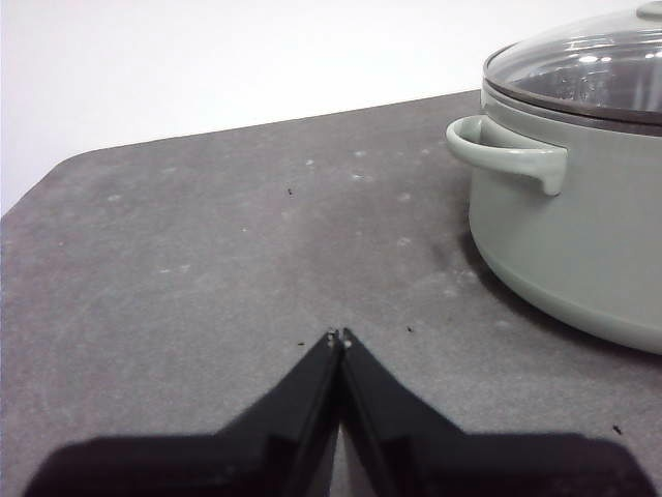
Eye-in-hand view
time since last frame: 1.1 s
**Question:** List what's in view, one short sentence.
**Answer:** A pale green pot with a glass lid sits on a dark grey surface, with the black gripper fingers at the bottom and a white background.

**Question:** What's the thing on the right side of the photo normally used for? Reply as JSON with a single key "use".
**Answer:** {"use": "cooking food"}

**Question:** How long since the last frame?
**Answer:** 1.1 s

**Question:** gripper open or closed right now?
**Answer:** Closed, fingertips together.

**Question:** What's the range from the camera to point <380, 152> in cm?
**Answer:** 59.1 centimetres

